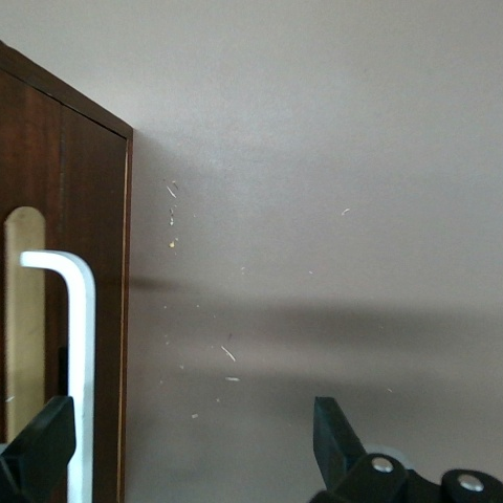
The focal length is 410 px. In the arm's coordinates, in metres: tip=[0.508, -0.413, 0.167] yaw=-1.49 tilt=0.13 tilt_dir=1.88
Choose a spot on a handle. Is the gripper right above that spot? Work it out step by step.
Handle: pixel (73, 269)
Going straight down, the gripper lands at: (235, 306)
Error right in the image: about -0.055 m
Error up in the image: about 0.056 m
Image right, in the arm's axes = (cos(yaw), sin(yaw)) = (cos(-1.49), sin(-1.49)) = (0.081, -0.997)
Image up, in the arm's axes = (-sin(yaw), cos(yaw)) = (0.997, 0.081)
Move = error right * image right + error up * image up = -0.055 * (0.081, -0.997) + 0.056 * (0.997, 0.081) = (0.051, 0.059) m
Target = tip + move = (0.508, -0.413) + (0.051, 0.059) = (0.559, -0.354) m
Length of the move = sqrt(0.051^2 + 0.059^2) = 0.078 m
Lined up (within 0.02 m)? 0.078 >= 0.02, so no
